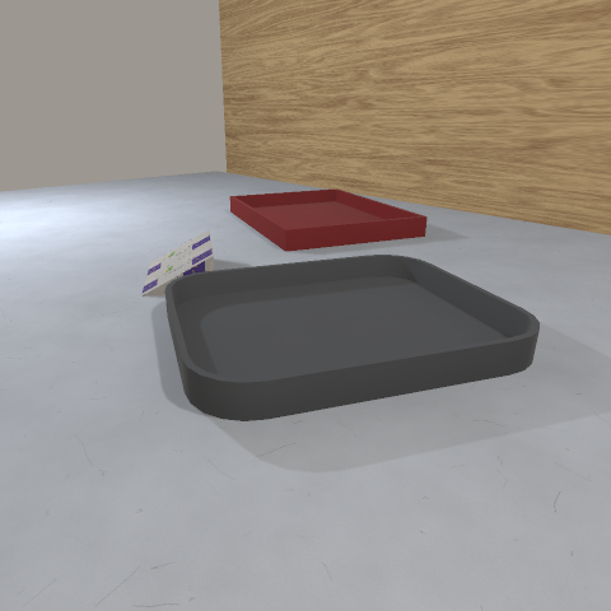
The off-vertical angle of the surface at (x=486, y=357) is 0°.
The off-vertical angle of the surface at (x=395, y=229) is 0°.
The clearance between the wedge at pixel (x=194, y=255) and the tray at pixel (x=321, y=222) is 8.7 cm.
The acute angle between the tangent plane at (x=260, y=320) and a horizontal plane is 0°.
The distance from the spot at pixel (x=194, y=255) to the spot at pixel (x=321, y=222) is 27.2 cm.
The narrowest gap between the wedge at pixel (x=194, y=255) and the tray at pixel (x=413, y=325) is 1.1 cm.
